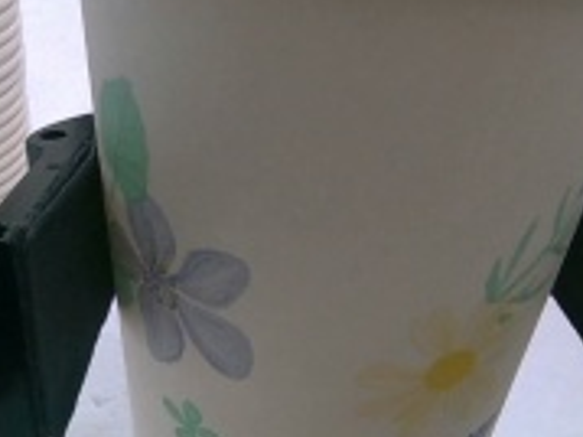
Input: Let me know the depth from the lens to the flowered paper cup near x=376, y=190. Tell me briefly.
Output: It's 62mm away.
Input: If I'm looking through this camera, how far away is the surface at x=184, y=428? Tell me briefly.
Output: About 90mm.
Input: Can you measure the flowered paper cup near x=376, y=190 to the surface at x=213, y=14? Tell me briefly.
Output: 21mm or so.
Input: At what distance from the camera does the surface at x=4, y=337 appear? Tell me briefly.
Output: Close to 75mm.
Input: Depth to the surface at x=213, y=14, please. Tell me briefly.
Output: Estimated at 57mm.
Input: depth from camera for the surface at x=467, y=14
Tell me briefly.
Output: About 53mm from the camera.
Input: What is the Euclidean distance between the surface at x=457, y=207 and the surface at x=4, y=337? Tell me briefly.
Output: Roughly 48mm.
